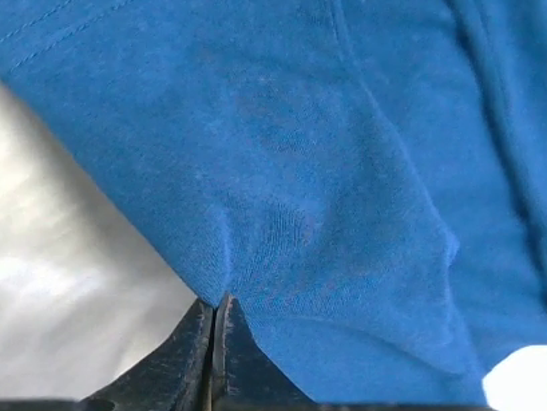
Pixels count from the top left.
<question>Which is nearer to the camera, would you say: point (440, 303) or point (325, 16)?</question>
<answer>point (325, 16)</answer>
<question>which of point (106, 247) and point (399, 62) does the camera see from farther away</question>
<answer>point (399, 62)</answer>
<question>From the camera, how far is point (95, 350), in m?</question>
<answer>0.174 meters</answer>
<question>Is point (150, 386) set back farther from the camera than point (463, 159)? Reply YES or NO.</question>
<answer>NO</answer>
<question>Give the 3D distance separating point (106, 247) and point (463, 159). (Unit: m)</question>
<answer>0.144 meters</answer>
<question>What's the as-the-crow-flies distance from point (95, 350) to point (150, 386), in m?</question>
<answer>0.104 meters</answer>
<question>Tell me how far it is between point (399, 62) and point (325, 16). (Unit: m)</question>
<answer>0.036 meters</answer>
